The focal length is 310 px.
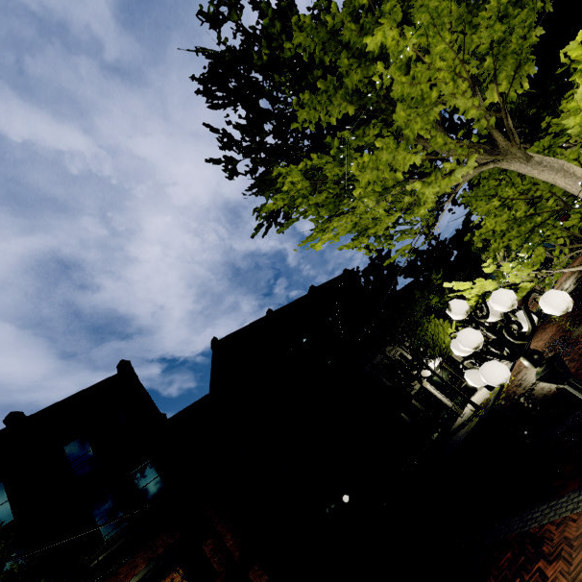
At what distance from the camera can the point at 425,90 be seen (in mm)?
3747

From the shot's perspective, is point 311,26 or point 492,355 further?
point 311,26

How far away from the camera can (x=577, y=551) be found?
523 cm

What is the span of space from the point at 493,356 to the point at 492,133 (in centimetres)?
310

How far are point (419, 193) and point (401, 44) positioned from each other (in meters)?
1.68

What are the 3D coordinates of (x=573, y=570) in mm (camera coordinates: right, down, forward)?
(4630, 4587, 5018)

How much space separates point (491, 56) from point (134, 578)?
58.5 ft

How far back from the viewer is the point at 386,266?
19.2 meters

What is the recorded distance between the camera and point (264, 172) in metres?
6.84

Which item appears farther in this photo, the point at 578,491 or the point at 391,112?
the point at 578,491

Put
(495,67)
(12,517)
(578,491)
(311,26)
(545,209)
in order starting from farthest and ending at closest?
1. (12,517)
2. (578,491)
3. (545,209)
4. (311,26)
5. (495,67)

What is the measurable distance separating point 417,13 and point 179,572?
645 inches

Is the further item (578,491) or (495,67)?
(578,491)

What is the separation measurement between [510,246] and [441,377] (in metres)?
15.9

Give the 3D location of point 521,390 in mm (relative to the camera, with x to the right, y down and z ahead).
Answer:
(10698, 4642, 14344)

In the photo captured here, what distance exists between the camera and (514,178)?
5105mm

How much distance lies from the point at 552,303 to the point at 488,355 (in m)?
0.74

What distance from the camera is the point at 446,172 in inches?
171

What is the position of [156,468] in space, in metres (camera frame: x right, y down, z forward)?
(-6.48, 8.55, 14.59)

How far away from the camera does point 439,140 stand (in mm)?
3934

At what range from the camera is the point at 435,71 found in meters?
3.69

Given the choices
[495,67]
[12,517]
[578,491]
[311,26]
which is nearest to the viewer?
[495,67]

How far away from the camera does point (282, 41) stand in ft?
15.9
